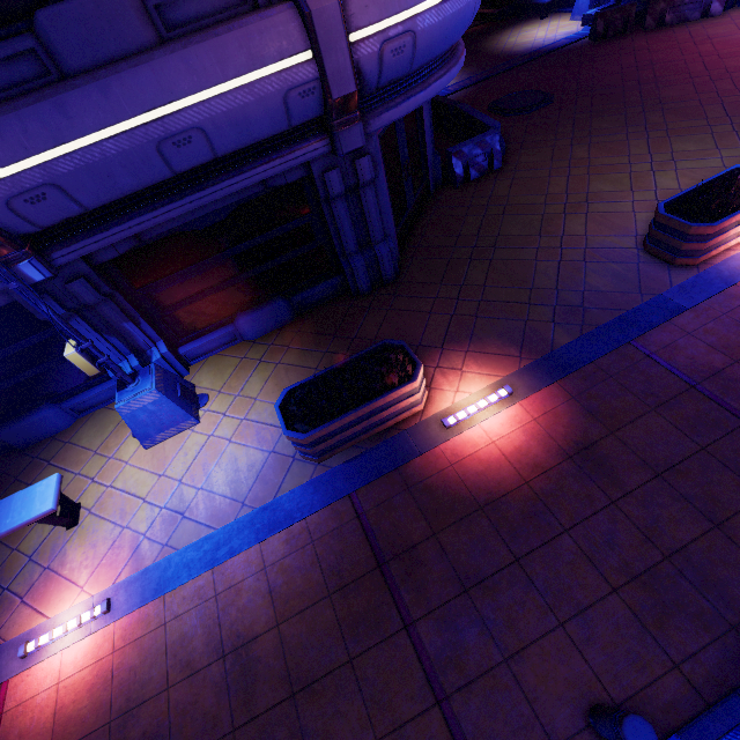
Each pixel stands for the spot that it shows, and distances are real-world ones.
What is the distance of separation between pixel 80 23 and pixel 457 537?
7.54 m

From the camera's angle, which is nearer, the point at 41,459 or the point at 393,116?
the point at 393,116

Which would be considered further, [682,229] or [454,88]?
[454,88]

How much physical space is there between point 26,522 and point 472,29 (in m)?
29.1

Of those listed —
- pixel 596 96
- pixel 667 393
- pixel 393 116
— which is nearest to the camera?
pixel 667 393

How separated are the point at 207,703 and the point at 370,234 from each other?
7.51 meters

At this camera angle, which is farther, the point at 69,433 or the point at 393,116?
the point at 69,433

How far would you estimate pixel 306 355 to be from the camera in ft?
24.1

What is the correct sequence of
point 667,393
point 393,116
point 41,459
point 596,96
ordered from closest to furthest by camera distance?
point 667,393 → point 393,116 → point 41,459 → point 596,96

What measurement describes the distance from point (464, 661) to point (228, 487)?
3966mm

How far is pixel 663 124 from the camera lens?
9.93m

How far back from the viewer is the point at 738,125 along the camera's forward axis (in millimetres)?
9102

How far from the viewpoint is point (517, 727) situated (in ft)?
11.5

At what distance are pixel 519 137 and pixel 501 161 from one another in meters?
1.94

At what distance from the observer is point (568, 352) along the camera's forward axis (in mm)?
6020

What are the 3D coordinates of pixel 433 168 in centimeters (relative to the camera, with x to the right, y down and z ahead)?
(171, -546, 1002)

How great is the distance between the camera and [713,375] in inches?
207

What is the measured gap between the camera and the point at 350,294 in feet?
27.1

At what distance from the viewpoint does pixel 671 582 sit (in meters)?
3.94

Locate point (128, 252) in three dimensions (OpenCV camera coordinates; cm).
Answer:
(-410, -199, 629)

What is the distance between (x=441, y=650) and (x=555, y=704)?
44.2 inches

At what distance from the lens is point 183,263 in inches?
266

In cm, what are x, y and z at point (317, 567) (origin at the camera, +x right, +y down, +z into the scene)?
(-68, 256, 481)
